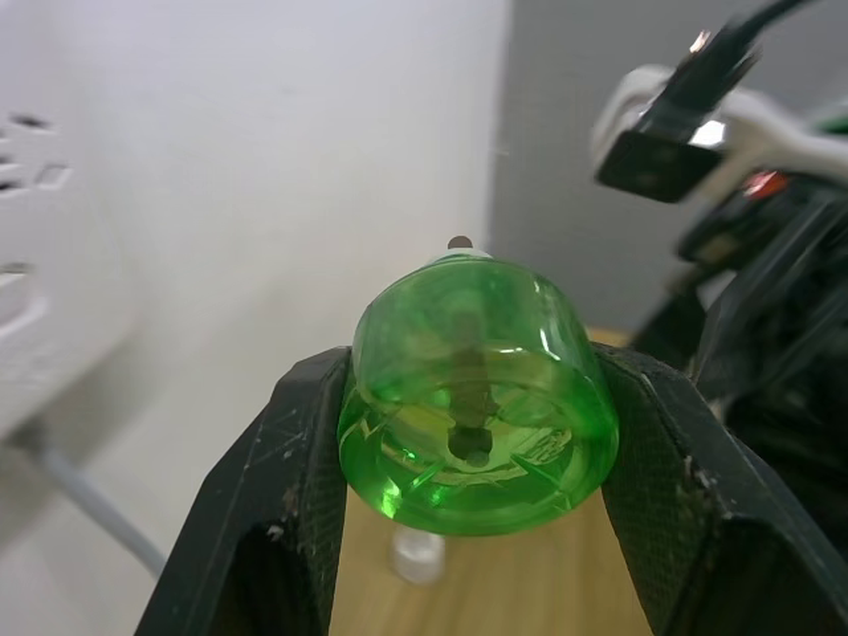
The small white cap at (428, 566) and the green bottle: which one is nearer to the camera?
the green bottle
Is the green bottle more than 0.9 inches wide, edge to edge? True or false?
true
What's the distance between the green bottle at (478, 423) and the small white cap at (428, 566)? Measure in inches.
12 inches
